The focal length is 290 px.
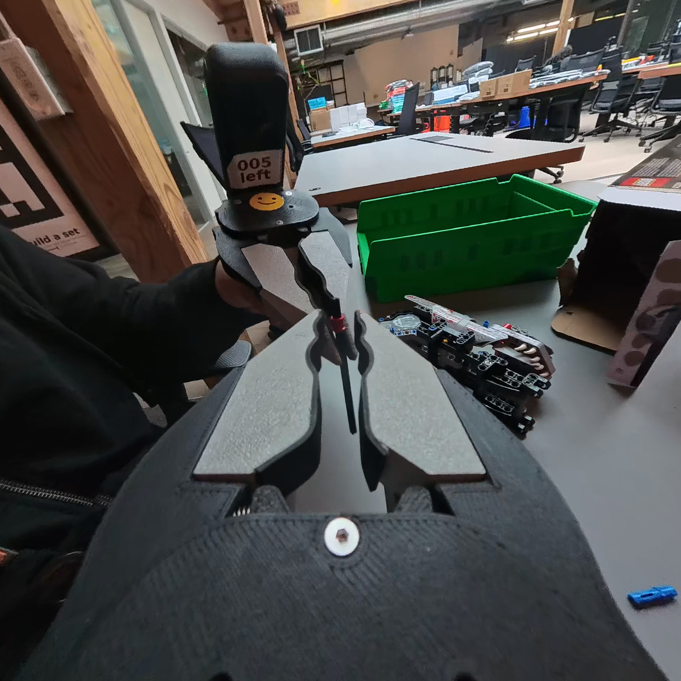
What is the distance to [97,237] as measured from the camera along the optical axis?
58.3cm

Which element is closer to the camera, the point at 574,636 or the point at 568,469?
the point at 574,636

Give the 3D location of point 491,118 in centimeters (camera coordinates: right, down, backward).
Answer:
(158.5, -232.1, -299.3)

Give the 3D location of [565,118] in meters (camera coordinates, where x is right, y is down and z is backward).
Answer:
(2.056, -2.024, -2.606)

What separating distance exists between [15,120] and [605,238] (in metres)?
0.890

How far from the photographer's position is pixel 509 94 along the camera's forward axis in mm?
2480

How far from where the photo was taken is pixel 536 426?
250mm

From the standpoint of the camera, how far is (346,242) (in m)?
0.200

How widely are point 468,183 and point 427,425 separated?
566 millimetres

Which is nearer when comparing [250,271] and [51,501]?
[250,271]

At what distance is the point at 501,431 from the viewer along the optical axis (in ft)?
0.243

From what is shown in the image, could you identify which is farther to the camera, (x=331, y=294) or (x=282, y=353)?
(x=331, y=294)

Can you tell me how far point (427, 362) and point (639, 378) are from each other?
287mm

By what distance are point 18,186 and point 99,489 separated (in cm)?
59.4

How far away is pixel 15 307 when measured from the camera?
0.849ft

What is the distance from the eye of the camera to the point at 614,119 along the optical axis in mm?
3912

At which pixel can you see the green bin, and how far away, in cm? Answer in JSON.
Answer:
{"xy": [460, 236], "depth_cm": 36.7}

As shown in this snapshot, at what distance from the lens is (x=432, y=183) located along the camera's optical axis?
2.412 ft
